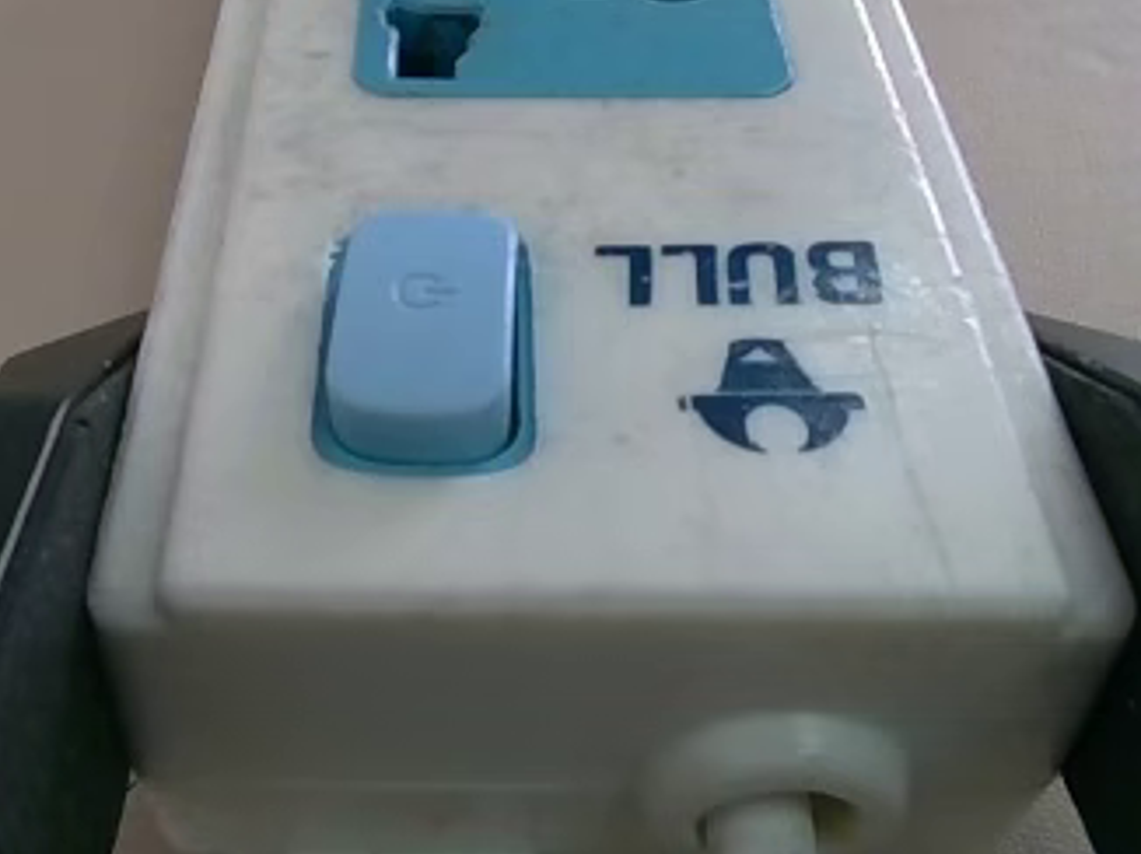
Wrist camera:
**Question:** Would the power strip overhang the gripper less than the blue switch does?
Options: yes | no
**Answer:** no

**Question:** If a gripper can open just wide enough to grasp the power strip, can it open wide enough to grasp the blue switch?
Options: yes | no
**Answer:** yes

